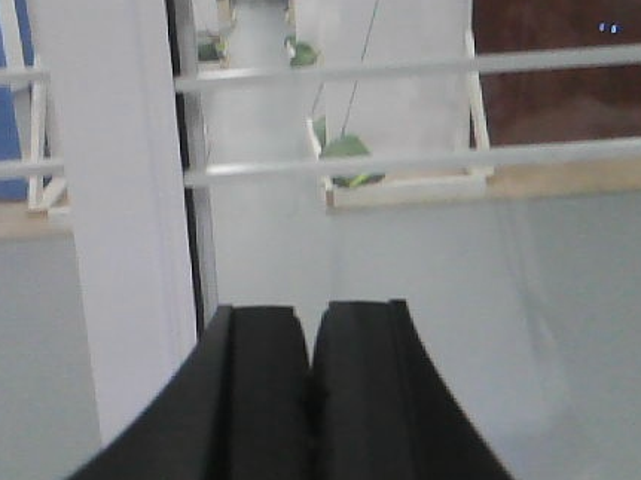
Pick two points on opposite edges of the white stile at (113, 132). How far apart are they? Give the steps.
Physical size ≈ 7.9 cm
Edge pixels: (59, 141), (175, 122)
Apparent size = sqrt((175 - 59)^2 + (141 - 122)^2) = 118 px
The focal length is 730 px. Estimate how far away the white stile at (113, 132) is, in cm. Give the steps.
Distance = focal length * physical size / apparent size = 730 * 7.9 / 118 = 48.9 cm
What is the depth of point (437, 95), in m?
0.520
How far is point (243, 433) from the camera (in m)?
0.088
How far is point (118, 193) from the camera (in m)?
0.507
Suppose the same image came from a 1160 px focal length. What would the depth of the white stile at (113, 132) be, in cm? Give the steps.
Distance = focal length * physical size / apparent size = 1160 * 7.9 / 118 = 77.7 cm
